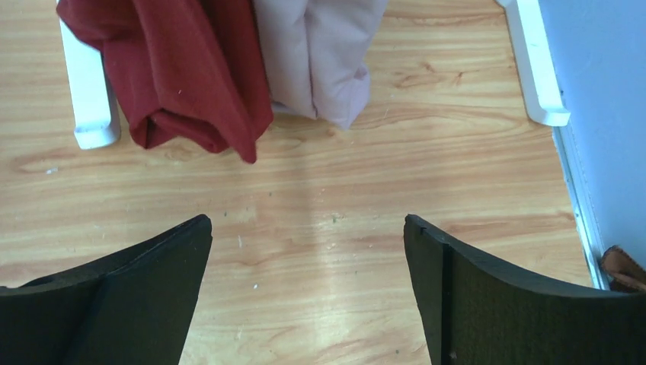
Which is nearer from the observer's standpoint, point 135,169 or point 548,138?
point 135,169

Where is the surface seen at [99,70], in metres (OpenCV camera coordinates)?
(-0.202, -0.101, 0.297)

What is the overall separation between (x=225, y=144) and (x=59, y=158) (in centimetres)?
15.1

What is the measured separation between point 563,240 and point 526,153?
0.330 ft

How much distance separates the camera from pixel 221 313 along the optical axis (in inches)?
11.37

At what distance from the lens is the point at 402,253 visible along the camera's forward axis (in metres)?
0.322

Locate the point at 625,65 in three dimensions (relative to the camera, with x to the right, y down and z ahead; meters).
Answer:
(0.323, -0.122, 0.344)

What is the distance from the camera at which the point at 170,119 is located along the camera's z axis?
270mm

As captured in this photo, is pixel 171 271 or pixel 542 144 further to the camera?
pixel 542 144

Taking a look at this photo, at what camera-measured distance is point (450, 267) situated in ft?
0.316

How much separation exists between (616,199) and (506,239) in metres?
0.142

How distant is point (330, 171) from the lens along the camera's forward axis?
0.329 metres

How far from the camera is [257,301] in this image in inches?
11.61

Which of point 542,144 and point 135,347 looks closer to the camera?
point 135,347

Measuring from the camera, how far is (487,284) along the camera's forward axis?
75 mm

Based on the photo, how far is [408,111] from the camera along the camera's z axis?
1.161 feet

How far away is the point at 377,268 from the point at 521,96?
0.264m

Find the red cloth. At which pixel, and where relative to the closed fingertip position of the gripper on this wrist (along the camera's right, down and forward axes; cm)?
(183, 68), offset (-6.6, -7.8, 2.2)
